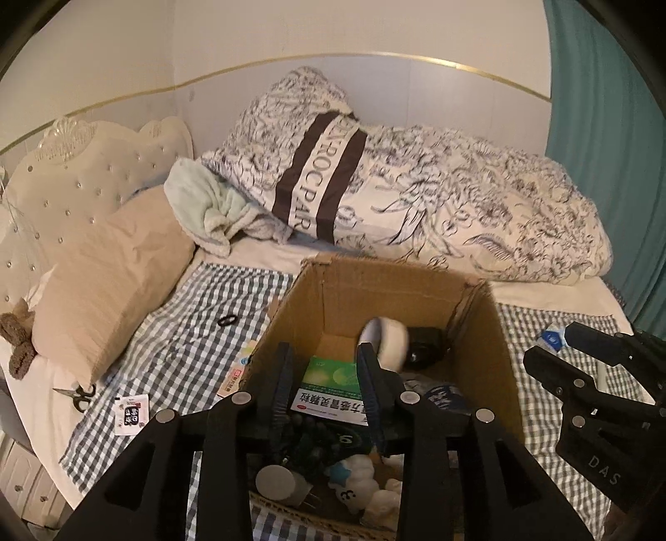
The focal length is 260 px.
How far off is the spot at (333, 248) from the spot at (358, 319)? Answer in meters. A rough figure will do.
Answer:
It comes to 0.26 meters.
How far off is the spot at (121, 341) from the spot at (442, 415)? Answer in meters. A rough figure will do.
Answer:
It comes to 0.45 meters.
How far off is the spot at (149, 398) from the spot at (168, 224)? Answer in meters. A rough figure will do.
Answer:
It comes to 0.40 meters.
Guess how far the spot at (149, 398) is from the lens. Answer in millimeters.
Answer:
The depth is 285 millimeters.
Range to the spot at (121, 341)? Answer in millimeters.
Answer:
Close to 321 millimeters.
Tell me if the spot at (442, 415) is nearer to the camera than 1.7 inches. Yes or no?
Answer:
no
